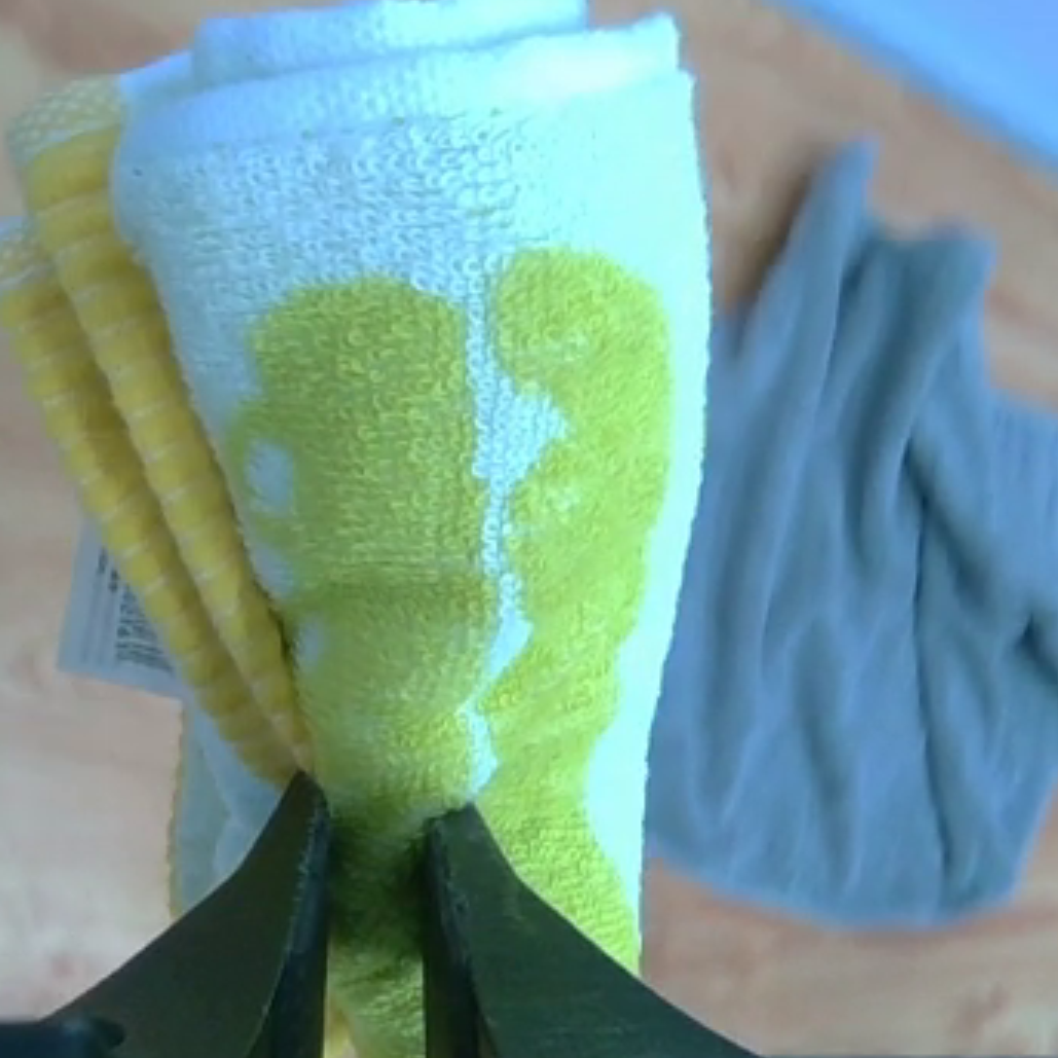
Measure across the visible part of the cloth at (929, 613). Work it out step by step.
True size ≈ 34.3 cm
Opposite edges: (879, 922), (988, 250)
Apparent size = √((988 - 879)² + (922 - 250)²) = 681 px
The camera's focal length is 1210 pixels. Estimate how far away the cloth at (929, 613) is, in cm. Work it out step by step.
Depth = focal length × true size / apparent size = 1210 × 34.3 / 681 = 60.9 cm
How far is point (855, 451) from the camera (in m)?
0.579
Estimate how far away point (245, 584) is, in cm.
12.4
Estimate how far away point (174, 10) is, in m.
0.382
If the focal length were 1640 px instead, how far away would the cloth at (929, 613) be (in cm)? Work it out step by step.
Depth = focal length × true size / apparent size = 1640 × 34.3 / 681 = 82.6 cm
